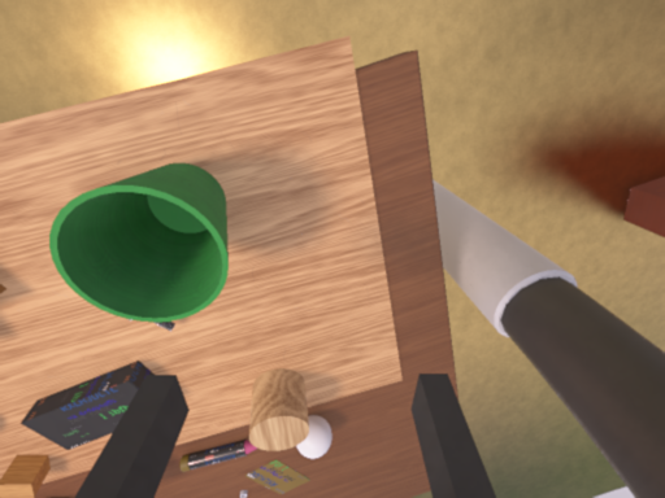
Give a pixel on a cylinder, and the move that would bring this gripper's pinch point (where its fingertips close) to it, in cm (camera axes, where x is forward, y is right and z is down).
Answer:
(278,410), offset (17.2, -3.8, 9.7)

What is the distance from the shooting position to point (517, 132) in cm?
112.1

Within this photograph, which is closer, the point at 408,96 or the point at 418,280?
the point at 408,96

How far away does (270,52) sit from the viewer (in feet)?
2.887

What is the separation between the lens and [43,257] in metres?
0.227

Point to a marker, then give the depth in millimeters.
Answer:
(216, 454), 367 millimeters

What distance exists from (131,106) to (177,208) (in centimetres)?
6.7

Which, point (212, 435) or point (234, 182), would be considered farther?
point (212, 435)

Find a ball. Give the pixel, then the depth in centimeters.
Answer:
[316,437], 34.6 centimeters

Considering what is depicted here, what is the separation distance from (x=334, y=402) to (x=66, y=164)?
0.346 metres

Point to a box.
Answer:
(86,407)

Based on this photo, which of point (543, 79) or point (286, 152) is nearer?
point (286, 152)

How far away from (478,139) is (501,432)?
2205 mm

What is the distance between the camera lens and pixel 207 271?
189 mm

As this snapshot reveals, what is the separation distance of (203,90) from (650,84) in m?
1.612

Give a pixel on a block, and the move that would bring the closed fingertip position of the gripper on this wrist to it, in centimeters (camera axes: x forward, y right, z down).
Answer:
(24, 476), offset (20.0, -30.3, 17.9)

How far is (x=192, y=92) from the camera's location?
0.191 m

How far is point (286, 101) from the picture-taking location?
0.202m

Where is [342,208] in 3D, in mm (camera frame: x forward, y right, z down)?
(246, 8, -33)

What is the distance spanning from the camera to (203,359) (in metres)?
0.303

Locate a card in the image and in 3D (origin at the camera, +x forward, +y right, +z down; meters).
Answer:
(278, 476), at (0.439, -0.077, 0.325)

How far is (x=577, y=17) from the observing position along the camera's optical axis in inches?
37.93

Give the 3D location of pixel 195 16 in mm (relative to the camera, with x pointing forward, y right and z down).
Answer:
(814, -362, -616)
